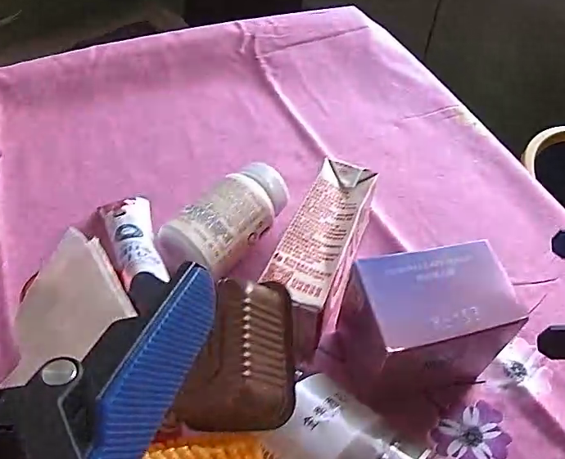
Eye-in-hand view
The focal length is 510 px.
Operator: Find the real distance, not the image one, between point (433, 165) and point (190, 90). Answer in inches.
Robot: ~9.2 inches.
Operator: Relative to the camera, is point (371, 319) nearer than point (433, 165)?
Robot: Yep.
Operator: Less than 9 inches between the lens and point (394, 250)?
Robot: Nope.
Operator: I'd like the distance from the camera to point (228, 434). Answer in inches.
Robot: ~8.3 inches.
